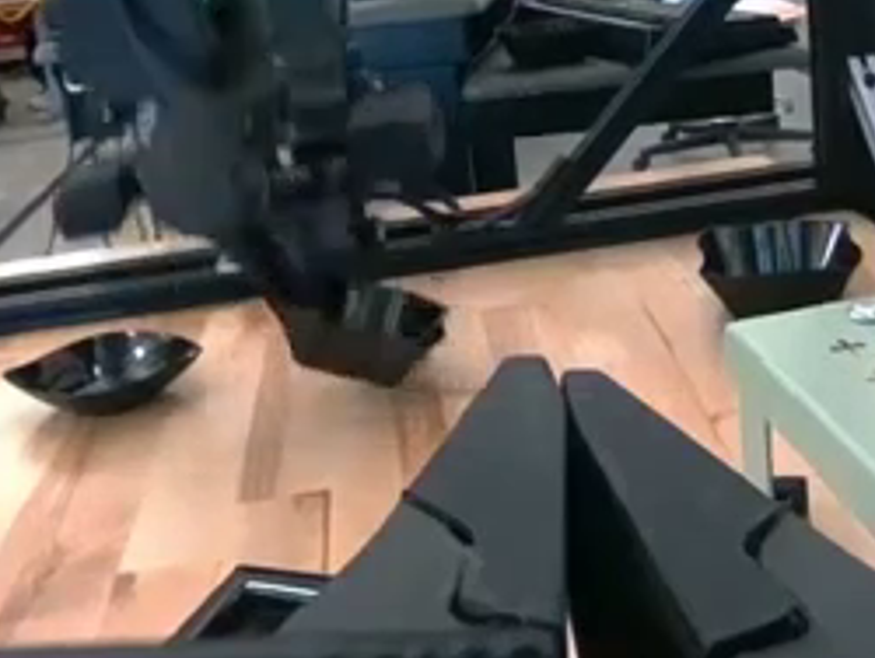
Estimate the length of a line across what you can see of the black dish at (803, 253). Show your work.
Physical size ~ 9.6 cm
Opposite edges: (701, 274), (858, 262)
Apparent size = sqrt((858 - 701)**2 + (274 - 262)**2) = 157 px
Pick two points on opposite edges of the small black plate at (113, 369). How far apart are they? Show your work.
Physical size ~ 9.6 cm
Opposite edges: (31, 393), (197, 351)
Apparent size = sqrt((197 - 31)**2 + (393 - 351)**2) = 171 px
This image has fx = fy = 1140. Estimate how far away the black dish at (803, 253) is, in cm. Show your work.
Depth = focal length * physical size / apparent size = 1140 * 9.6 / 157 = 69.7 cm
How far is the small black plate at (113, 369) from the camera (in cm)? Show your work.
Depth = focal length * physical size / apparent size = 1140 * 9.6 / 171 = 64.0 cm
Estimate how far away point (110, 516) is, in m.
0.533
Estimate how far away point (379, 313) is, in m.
0.630
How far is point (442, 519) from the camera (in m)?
0.073
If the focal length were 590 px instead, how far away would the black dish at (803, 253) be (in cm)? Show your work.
Depth = focal length * physical size / apparent size = 590 * 9.6 / 157 = 36.1 cm
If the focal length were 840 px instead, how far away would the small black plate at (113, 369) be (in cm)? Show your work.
Depth = focal length * physical size / apparent size = 840 * 9.6 / 171 = 47.2 cm
